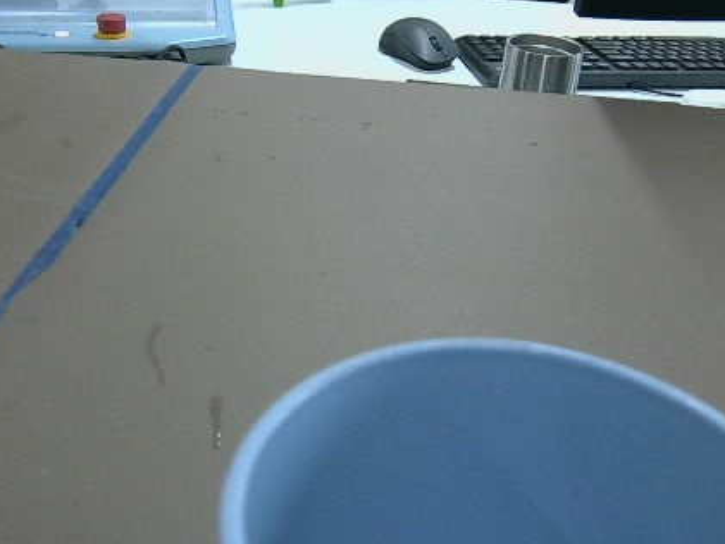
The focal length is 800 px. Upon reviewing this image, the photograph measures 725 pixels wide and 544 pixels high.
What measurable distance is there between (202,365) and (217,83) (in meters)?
0.28

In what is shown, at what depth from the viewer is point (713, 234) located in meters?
0.39

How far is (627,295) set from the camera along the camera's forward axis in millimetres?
344

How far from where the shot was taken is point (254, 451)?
7.15 inches

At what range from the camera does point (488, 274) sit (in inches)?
13.79

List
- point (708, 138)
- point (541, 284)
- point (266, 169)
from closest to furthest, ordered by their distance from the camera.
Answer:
1. point (541, 284)
2. point (266, 169)
3. point (708, 138)

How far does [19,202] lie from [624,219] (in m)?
0.29

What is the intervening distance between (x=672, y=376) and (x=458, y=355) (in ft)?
0.47

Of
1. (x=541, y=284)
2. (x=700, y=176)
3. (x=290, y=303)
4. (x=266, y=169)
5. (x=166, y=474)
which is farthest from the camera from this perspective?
(x=700, y=176)

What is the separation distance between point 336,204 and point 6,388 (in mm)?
179

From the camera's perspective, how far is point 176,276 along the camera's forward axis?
0.33 meters

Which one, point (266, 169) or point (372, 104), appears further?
point (372, 104)

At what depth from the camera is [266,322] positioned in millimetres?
312

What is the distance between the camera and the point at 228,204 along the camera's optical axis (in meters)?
0.39

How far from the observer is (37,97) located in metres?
0.48

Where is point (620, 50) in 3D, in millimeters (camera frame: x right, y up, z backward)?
(304, 261, -922)

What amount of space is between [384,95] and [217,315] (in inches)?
10.19

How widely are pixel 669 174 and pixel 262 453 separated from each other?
1.124 feet

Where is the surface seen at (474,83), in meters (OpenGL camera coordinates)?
(0.122, 0.205, -0.856)

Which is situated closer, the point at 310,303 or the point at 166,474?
the point at 166,474

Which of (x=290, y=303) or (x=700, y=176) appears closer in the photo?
(x=290, y=303)

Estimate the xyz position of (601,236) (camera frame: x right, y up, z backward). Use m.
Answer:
(0.116, 0.017, -0.384)

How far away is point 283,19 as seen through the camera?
1.01 meters
